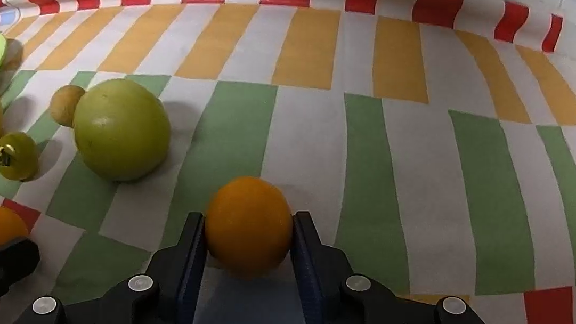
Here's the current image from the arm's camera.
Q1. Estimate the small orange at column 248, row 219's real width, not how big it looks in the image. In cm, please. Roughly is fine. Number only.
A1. 3

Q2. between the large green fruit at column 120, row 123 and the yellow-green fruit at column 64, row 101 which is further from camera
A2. yellow-green fruit

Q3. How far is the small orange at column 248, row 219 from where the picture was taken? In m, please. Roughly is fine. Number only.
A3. 0.11

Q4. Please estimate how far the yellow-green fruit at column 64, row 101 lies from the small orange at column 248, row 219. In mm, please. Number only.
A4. 143

